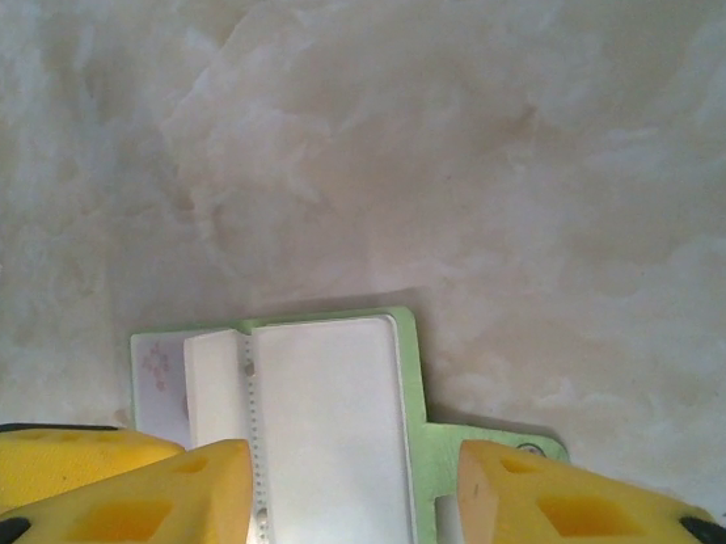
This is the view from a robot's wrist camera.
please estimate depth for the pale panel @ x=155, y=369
approximately 9.5 inches
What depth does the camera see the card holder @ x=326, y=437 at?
approximately 7.3 inches
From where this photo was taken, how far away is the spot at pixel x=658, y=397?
approximately 5.9 inches
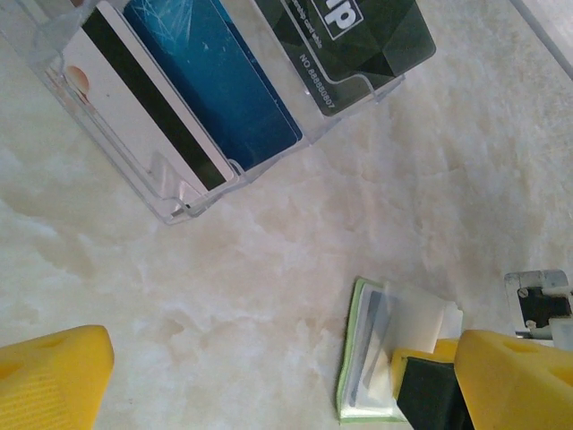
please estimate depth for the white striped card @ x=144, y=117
approximately 6.2 inches
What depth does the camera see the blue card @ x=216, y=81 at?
approximately 5.9 inches
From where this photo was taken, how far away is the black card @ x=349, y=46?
approximately 5.9 inches
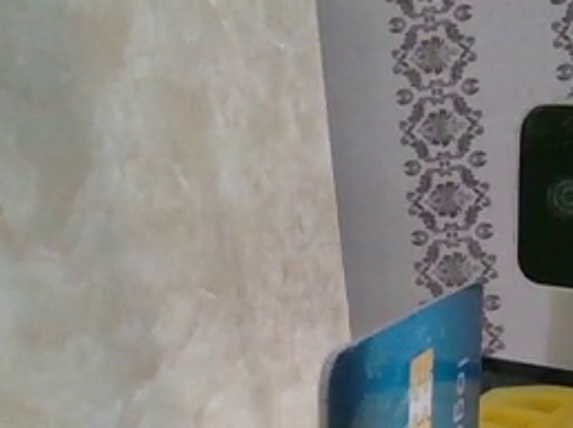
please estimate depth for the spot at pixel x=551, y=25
approximately 27.1 inches
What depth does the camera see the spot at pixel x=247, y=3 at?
approximately 22.6 inches
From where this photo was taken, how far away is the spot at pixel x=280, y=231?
approximately 22.8 inches
